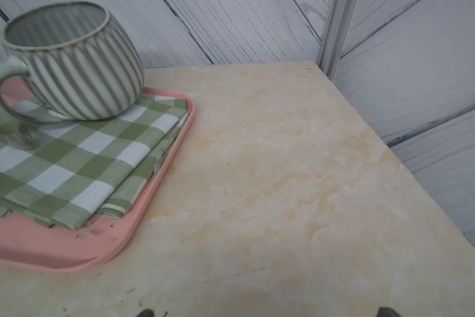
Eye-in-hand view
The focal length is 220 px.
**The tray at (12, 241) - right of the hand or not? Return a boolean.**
false

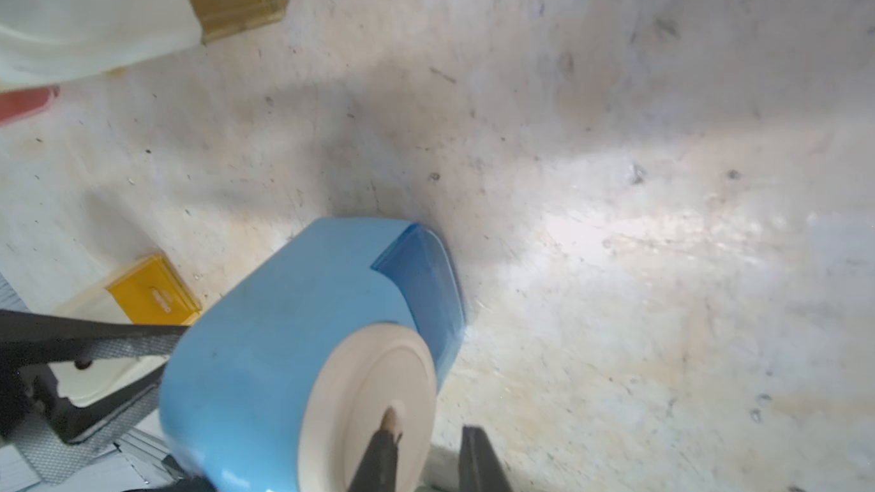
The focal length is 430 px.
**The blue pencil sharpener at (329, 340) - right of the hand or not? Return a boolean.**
false

